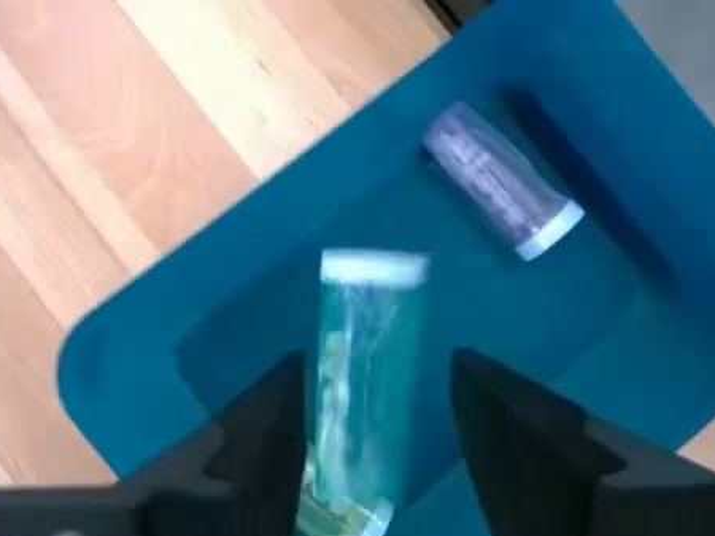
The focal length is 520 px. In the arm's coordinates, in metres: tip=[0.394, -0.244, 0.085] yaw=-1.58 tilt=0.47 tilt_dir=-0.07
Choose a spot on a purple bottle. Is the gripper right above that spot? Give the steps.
Purple bottle: at (501, 180)
Going straight down, the gripper lands at: (357, 359)
Gap right in the image ≈ 0.052 m
Gap up in the image ≈ 0.066 m
Image right, in the arm's axes = (cos(yaw), sin(yaw)) = (cos(-1.58), sin(-1.58)) = (-0.009, -1.000)
Image up, in the arm's axes = (-sin(yaw), cos(yaw)) = (1.000, -0.009)
Move = gap right * image right + gap up * image up = 0.052 * (-0.009, -1.000) + 0.066 * (1.000, -0.009) = (0.066, -0.053) m
New position = tip + move = (0.394, -0.244) + (0.066, -0.053) = (0.460, -0.297) m
Length of the move = sqrt(0.066^2 + (-0.053)^2) = 0.085 m
Lined up (within 0.02 m)? 0.085 >= 0.02, so no
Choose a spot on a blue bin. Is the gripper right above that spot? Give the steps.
Blue bin: at (657, 190)
Going straight down, the gripper lands at: (357, 359)
Gap right in the image ≈ 0.096 m
Gap up in the image ≈ 0.057 m
Image right, in the arm's axes = (cos(yaw), sin(yaw)) = (cos(-1.58), sin(-1.58)) = (-0.009, -1.000)
Image up, in the arm's axes = (-sin(yaw), cos(yaw)) = (1.000, -0.009)
Move = gap right * image right + gap up * image up = 0.096 * (-0.009, -1.000) + 0.057 * (1.000, -0.009) = (0.056, -0.097) m
New position = tip + move = (0.394, -0.244) + (0.056, -0.097) = (0.450, -0.341) m
Length of the move = sqrt(0.056^2 + (-0.097)^2) = 0.112 m
Lined up (within 0.02 m)? 0.112 >= 0.02, so no
